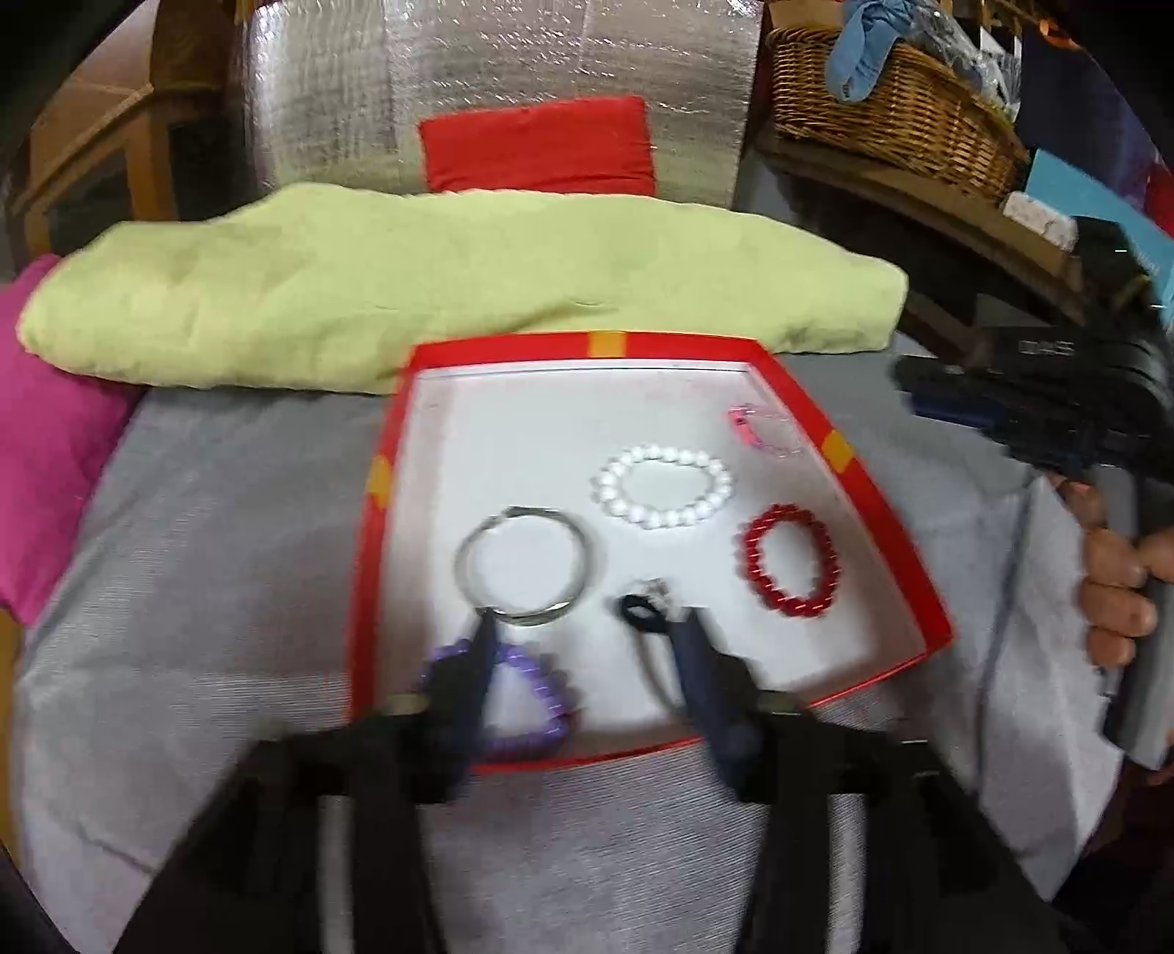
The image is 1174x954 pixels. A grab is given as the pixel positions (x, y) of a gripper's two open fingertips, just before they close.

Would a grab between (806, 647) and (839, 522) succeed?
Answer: No

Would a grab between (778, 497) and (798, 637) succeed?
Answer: Yes

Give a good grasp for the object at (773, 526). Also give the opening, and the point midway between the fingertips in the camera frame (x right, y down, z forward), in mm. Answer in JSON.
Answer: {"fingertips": [[757, 621], [817, 514]], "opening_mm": 85, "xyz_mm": [106, 30, 213]}

